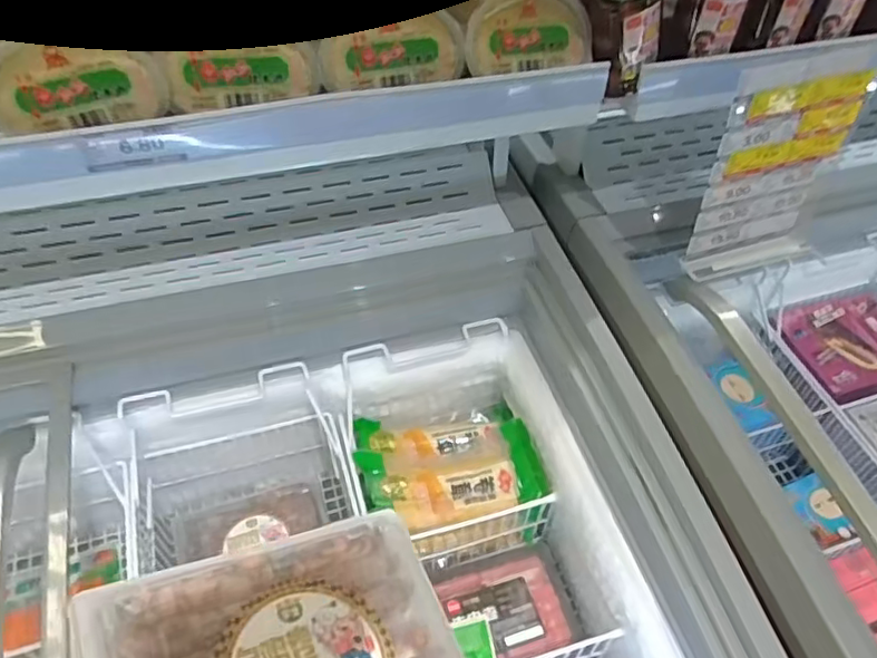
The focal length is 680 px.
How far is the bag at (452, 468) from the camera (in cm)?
95.8
